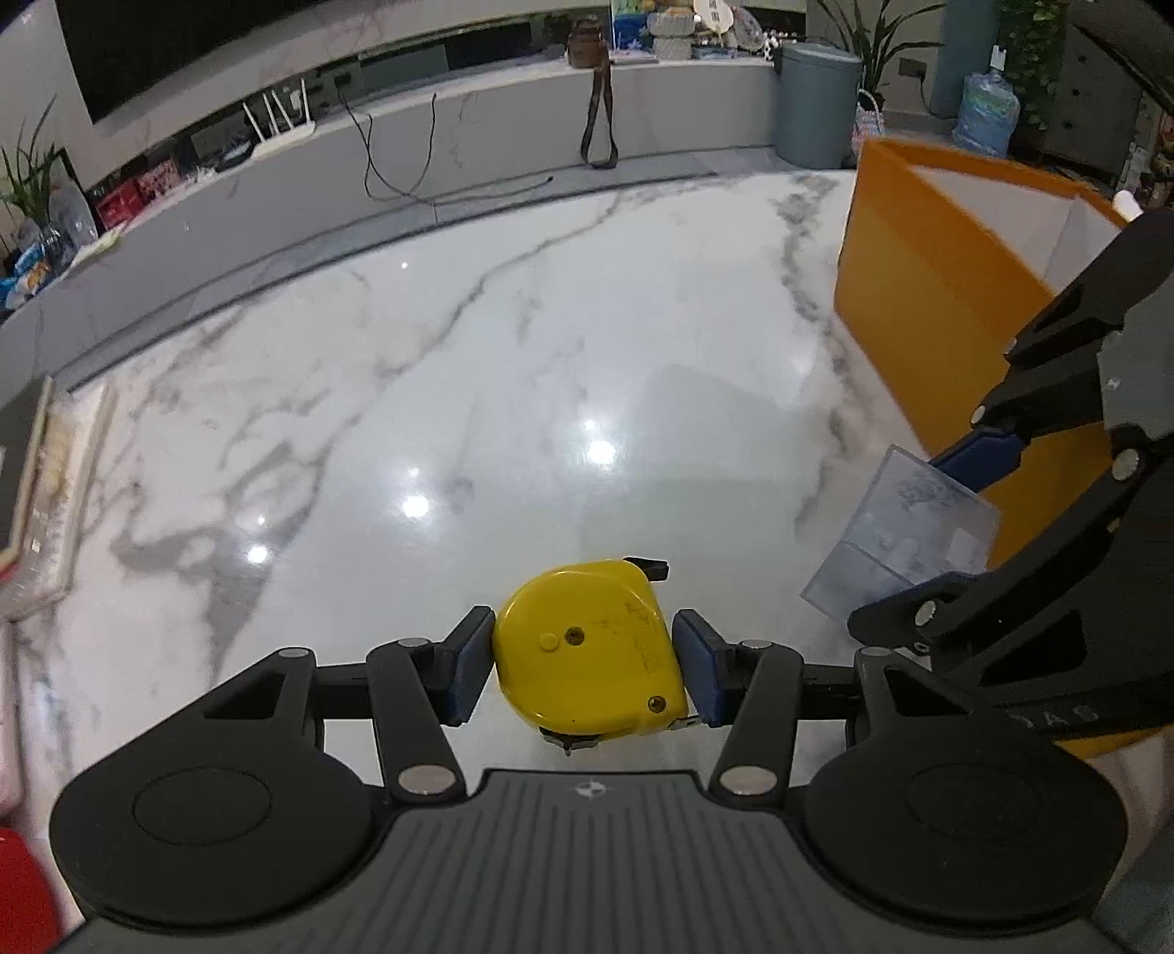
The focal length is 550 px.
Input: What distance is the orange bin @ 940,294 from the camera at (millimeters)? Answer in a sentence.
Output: In this image, the depth of the orange bin @ 940,294 is roughly 200 mm.
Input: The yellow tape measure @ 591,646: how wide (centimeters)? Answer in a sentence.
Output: The yellow tape measure @ 591,646 is approximately 4.6 cm in width.
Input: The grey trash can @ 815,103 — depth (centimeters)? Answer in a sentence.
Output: The grey trash can @ 815,103 sits 121.0 cm from the camera.
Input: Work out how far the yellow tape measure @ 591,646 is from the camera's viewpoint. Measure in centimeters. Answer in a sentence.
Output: In camera coordinates, the yellow tape measure @ 591,646 has a depth of 13.8 cm.
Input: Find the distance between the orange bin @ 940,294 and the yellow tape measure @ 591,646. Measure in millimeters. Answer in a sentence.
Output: The yellow tape measure @ 591,646 lies at a distance from the orange bin @ 940,294 of about 213 mm.
